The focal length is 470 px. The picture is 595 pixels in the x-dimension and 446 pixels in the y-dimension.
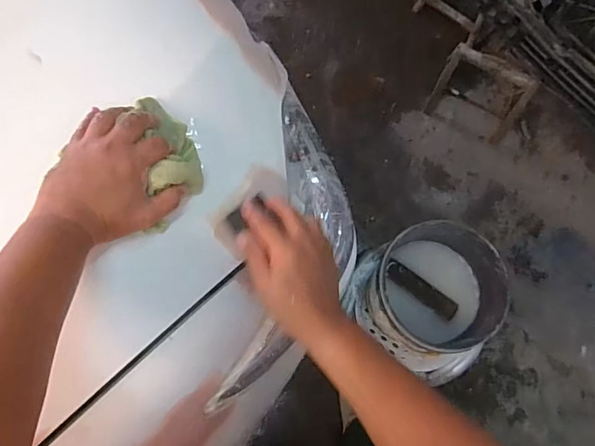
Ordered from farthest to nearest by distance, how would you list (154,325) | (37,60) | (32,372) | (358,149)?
1. (358,149)
2. (37,60)
3. (154,325)
4. (32,372)

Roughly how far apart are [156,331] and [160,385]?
5.4 centimetres

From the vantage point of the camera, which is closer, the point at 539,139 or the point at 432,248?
the point at 432,248

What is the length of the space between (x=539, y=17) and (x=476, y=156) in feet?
1.55

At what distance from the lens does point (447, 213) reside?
163.4 centimetres

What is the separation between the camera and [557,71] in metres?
1.44

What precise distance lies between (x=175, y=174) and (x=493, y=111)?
60.91 inches

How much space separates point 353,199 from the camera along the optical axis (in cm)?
161.7

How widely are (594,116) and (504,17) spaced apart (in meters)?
0.41

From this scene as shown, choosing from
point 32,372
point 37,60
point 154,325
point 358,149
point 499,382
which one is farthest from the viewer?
point 358,149

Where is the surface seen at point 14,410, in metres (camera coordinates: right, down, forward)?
(-0.170, 0.113, 0.280)

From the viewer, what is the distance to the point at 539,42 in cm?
141.4

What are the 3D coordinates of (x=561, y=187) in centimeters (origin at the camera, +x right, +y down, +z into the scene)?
(92.1, -12.3, 166.3)

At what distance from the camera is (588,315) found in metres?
1.56

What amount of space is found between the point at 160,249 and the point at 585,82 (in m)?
1.41

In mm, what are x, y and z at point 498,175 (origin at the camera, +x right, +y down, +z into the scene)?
(702, -165, 1663)

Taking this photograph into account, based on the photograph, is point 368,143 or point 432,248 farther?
point 368,143

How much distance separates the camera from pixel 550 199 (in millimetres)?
1671

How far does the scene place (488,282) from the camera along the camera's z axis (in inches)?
35.44

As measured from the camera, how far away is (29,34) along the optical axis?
530 mm

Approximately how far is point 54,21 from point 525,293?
1514 mm

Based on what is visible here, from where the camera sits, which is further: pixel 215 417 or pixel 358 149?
pixel 358 149

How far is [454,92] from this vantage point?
5.715ft
